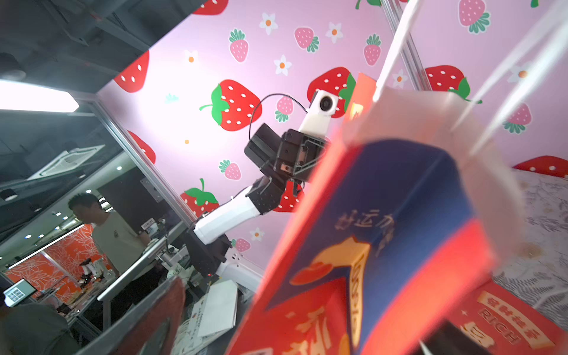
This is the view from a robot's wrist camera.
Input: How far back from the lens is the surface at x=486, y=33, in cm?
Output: ~51.1cm
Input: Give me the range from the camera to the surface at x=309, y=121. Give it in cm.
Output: ~31.9cm
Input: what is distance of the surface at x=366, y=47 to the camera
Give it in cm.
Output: ~72.4cm
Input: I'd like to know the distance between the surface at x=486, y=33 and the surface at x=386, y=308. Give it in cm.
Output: ~77.0cm
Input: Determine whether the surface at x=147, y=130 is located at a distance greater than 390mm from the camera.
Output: Yes
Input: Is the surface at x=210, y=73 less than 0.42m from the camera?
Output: No
